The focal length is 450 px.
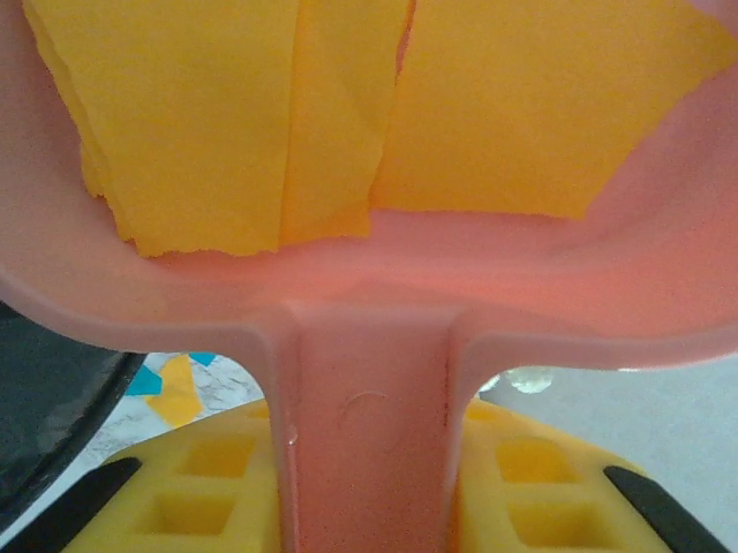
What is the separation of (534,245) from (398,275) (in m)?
0.03

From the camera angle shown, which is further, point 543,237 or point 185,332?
point 543,237

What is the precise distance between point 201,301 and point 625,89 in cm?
7.8

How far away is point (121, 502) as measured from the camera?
62 millimetres

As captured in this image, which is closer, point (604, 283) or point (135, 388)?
point (604, 283)

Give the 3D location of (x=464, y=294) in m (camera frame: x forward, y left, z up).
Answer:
(0.075, -0.016, -0.003)

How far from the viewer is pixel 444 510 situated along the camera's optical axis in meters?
0.07

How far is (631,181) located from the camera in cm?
8.0

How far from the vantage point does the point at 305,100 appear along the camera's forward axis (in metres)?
0.08

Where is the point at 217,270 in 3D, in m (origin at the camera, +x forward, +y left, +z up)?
(0.086, 0.028, 0.001)

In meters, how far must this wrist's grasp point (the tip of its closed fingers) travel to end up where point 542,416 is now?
0.81

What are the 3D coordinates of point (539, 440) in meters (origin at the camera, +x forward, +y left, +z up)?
(0.074, -0.028, -0.027)

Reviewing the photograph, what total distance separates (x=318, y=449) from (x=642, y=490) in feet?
0.16

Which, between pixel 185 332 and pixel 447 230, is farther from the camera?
pixel 447 230

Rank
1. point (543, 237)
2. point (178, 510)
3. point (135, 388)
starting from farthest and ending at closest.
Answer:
point (135, 388), point (543, 237), point (178, 510)

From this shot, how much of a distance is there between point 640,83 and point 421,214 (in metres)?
0.04

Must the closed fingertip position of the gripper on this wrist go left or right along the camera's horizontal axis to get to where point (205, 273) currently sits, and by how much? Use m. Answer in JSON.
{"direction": "left", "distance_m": 0.032}

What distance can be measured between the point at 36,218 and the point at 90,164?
0.01 metres

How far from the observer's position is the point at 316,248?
0.09 metres

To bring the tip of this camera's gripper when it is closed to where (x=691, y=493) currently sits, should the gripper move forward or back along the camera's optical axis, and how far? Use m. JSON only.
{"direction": "forward", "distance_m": 0.572}

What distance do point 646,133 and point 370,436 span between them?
69 millimetres

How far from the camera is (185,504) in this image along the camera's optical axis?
0.06m

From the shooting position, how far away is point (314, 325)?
0.07 meters

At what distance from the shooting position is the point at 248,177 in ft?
0.27

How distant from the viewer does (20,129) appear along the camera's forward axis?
0.245 feet

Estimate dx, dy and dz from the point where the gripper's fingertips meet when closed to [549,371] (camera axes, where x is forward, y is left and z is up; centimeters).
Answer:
(70.9, -32.5, -14.4)

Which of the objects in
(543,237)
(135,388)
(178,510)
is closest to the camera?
(178,510)
